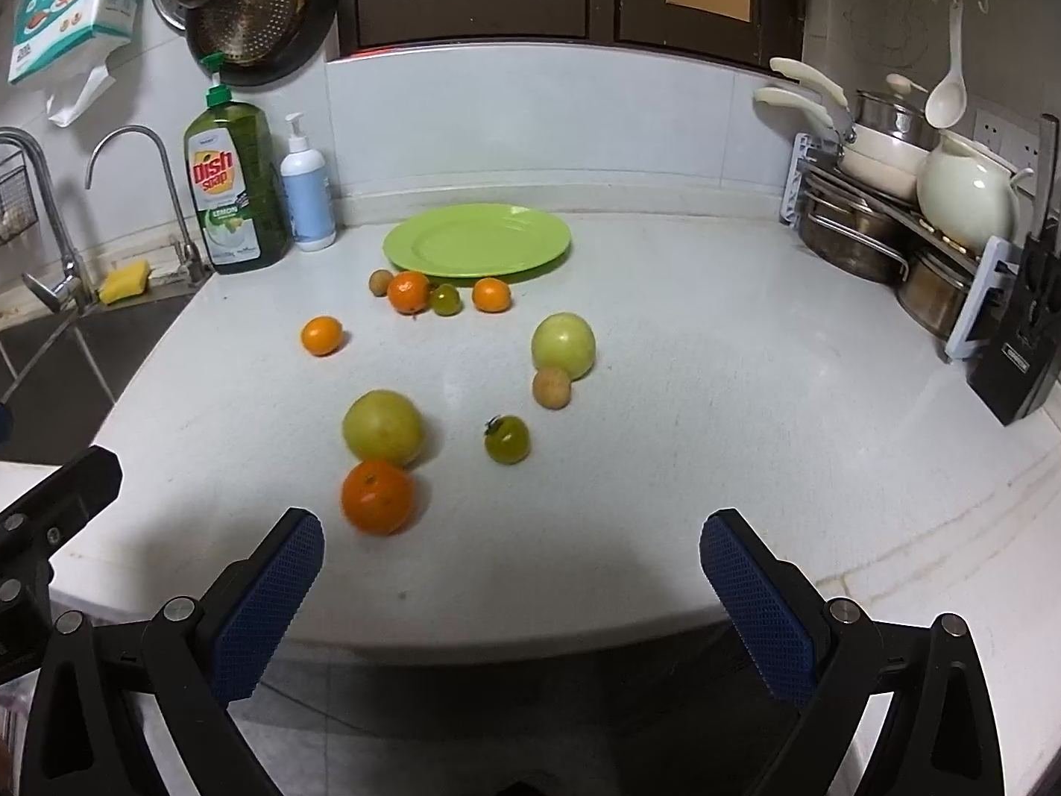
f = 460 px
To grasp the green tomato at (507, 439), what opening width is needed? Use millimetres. about 28 millimetres
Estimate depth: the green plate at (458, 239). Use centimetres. about 56.3 centimetres
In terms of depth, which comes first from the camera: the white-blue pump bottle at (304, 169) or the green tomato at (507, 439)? the green tomato
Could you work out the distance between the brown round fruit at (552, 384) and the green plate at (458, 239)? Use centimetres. about 31.5 centimetres
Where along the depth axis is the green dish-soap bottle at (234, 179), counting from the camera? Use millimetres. about 454 millimetres
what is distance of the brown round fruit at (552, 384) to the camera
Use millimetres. about 321 millimetres
